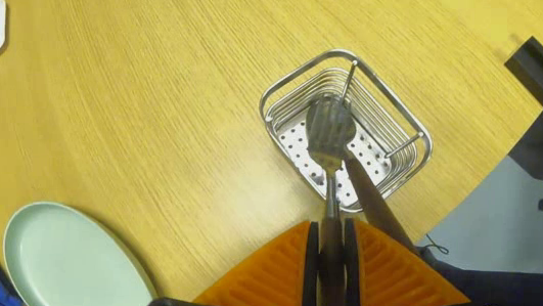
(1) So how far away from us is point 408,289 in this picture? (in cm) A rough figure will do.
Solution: 9 centimeters
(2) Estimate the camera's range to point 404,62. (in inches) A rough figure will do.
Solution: 11 inches
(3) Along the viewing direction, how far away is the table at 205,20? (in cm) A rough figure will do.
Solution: 32 centimeters
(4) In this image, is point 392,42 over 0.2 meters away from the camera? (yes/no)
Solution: yes
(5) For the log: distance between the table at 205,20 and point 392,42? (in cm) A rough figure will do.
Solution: 19 centimeters
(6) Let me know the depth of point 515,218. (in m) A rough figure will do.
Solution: 0.95 meters
